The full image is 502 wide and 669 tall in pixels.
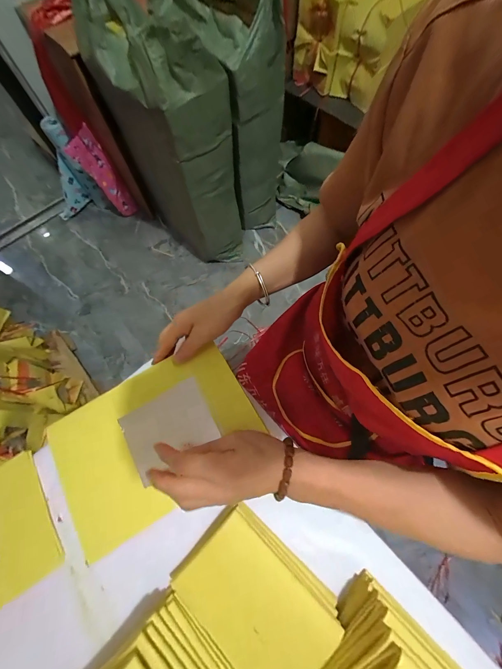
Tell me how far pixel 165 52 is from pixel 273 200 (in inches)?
38.37

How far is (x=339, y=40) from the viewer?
1246mm

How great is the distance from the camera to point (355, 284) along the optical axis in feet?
0.72

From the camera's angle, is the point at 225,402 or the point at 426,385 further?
the point at 225,402

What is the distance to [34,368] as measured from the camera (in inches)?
40.87

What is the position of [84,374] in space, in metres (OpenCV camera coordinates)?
(-0.793, 0.190, 1.292)

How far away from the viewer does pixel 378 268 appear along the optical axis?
0.657 ft

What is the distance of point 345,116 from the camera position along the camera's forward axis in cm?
147.0

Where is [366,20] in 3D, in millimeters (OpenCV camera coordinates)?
(476, -1298, 1119)

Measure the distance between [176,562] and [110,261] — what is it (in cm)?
157.9

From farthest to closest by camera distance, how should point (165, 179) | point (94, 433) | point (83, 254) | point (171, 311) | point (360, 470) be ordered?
point (83, 254), point (171, 311), point (165, 179), point (94, 433), point (360, 470)

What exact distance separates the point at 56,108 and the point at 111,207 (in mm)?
525

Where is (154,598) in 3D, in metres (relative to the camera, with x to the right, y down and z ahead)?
(-0.122, 0.334, 0.342)

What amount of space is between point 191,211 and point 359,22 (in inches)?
40.14

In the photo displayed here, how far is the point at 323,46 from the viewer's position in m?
1.26

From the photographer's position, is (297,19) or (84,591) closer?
(84,591)

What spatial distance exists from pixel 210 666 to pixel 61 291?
1.75m

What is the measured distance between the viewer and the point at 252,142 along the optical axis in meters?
1.13

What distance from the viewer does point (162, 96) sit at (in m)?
0.77

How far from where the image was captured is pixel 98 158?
1430 mm

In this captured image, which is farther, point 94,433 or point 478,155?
point 94,433

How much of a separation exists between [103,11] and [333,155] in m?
1.12

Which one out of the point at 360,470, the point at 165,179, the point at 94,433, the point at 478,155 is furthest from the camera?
the point at 165,179
